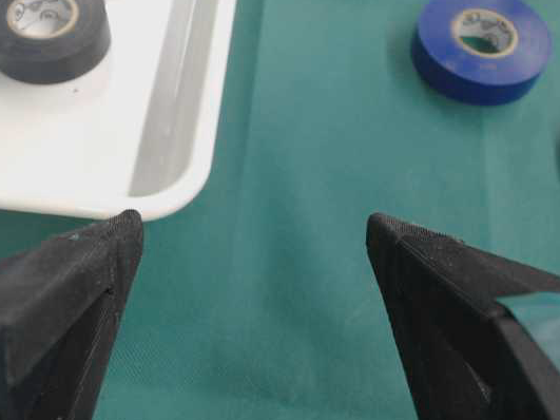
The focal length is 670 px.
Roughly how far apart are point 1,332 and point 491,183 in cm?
29.7

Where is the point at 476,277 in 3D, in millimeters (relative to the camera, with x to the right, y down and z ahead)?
(32, 11, 113)

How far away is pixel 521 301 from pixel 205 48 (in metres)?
0.255

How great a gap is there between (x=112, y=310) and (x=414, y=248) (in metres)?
0.064

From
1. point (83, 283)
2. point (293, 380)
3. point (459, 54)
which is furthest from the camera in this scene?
point (459, 54)

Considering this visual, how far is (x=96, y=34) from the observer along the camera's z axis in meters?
0.347

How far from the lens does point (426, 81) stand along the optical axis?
378 millimetres

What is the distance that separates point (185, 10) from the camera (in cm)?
38.6

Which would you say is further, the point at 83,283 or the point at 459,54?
the point at 459,54

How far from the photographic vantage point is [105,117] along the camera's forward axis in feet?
1.128

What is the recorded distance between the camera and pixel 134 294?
11.80 inches

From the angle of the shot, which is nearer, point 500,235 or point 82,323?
point 82,323

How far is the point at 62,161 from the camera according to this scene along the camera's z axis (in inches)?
12.94

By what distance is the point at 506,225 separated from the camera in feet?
1.103

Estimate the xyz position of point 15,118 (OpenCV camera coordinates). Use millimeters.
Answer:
(-136, -47, 339)

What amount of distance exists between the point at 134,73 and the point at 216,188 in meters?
0.084

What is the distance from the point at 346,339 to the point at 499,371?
20.7 centimetres

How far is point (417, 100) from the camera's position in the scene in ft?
1.218

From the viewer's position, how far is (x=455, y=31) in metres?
0.377

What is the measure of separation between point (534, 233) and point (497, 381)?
257mm

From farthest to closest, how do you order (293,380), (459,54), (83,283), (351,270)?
(459,54), (351,270), (293,380), (83,283)

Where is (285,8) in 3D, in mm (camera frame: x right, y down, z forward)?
(3, -119, 397)

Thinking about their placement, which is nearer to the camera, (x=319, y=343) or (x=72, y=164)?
(x=319, y=343)
